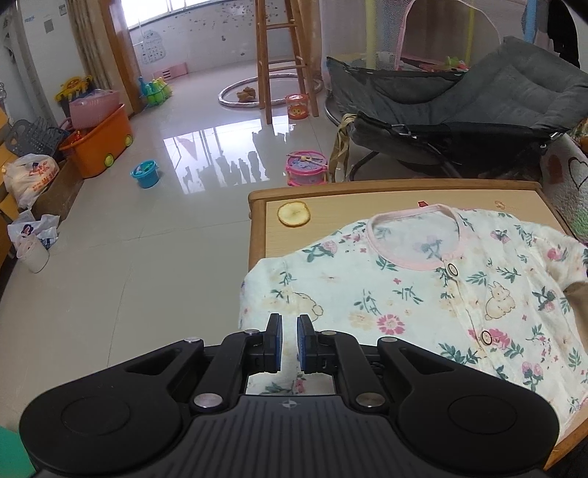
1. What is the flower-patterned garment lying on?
It is lying on a wooden table.
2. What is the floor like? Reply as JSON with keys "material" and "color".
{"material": "tile", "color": "light grey"}
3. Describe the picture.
A black gripper is poised over a white floral garment spread on a wooden table, in a tiled room with a grey baby seat, a wooden stool and assorted household items.
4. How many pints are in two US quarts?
Four pints
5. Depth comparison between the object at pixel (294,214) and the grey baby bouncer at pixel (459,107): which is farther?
The grey baby bouncer
